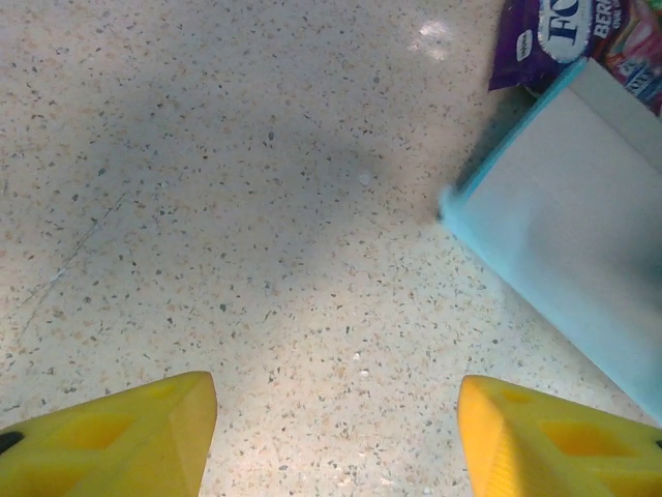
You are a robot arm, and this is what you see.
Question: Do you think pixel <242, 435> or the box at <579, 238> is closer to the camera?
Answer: Pixel <242, 435> is closest.

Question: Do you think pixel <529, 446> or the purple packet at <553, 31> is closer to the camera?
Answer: Pixel <529, 446> is closest.

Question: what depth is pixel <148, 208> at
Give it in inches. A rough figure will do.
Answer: Approximately 9 in.

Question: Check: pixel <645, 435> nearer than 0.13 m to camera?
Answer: yep

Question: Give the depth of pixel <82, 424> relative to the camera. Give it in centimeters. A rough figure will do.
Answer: Somewhere near 7 cm.

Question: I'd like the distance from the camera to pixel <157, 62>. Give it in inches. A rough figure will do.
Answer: It's roughly 9 in from the lens.

